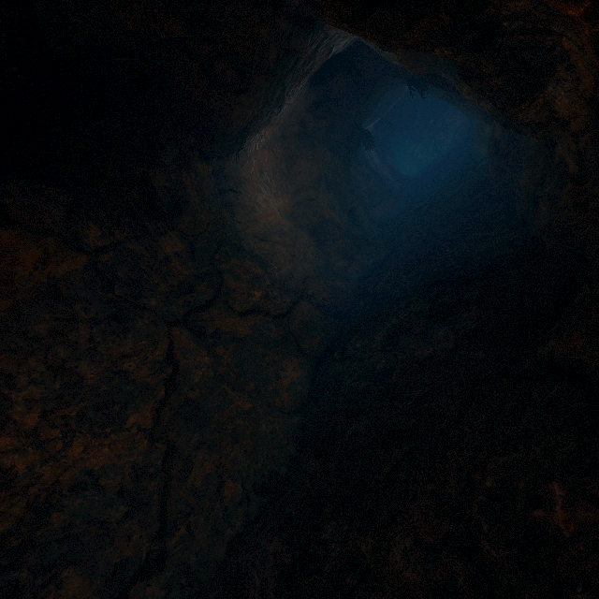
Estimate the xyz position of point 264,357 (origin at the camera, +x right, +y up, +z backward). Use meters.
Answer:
(-0.66, -1.10, -5.65)

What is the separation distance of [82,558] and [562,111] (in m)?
6.77

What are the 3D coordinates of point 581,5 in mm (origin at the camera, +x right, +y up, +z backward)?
(1312, 1369, -1393)

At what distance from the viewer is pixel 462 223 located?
7.38m

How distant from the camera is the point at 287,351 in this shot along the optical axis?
19.6ft

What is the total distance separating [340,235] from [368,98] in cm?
528

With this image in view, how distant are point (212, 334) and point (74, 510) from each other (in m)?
2.79

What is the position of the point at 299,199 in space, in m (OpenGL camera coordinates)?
(0.01, 3.17, -9.52)

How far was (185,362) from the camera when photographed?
4.50m

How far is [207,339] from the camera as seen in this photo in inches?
203

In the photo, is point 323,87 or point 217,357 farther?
point 323,87

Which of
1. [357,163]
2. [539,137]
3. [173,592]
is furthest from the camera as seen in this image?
[357,163]

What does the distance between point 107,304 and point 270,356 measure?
9.27 ft

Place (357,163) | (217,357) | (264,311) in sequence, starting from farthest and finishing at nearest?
(357,163), (264,311), (217,357)

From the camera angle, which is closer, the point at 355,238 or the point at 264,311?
the point at 264,311

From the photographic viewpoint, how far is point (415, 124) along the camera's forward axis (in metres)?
23.0

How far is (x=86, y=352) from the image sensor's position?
3.84 metres

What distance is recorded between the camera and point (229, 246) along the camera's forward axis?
20.6 ft

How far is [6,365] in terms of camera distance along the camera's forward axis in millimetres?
3180

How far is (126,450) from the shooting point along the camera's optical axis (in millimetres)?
3822

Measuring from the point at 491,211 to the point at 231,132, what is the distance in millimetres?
5614

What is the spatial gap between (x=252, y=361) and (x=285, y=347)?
85 cm
